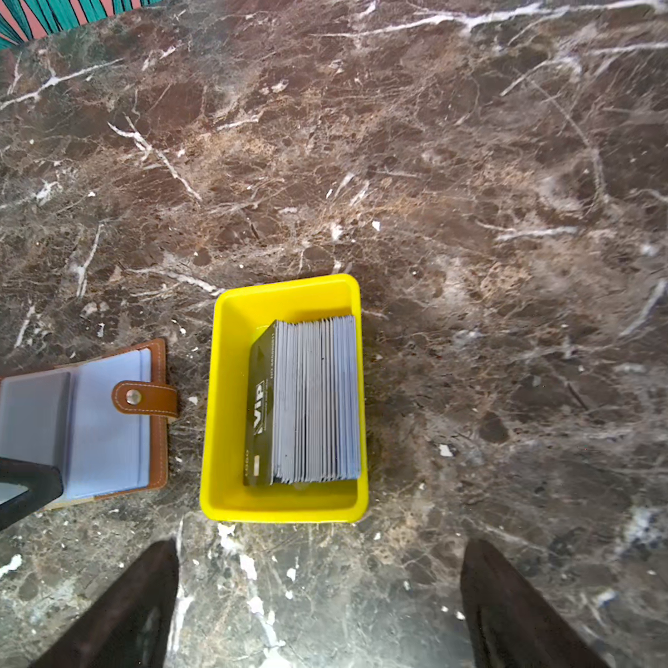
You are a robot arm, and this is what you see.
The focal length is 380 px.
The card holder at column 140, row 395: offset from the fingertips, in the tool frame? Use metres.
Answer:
left 0.115 m, down 0.053 m, forward 0.149 m
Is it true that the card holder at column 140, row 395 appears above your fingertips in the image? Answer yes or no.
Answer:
yes
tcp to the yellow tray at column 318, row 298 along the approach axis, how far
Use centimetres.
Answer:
16.5 cm
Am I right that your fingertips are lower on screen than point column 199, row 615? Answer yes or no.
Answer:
no
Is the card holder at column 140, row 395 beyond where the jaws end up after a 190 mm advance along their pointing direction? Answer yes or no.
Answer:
no
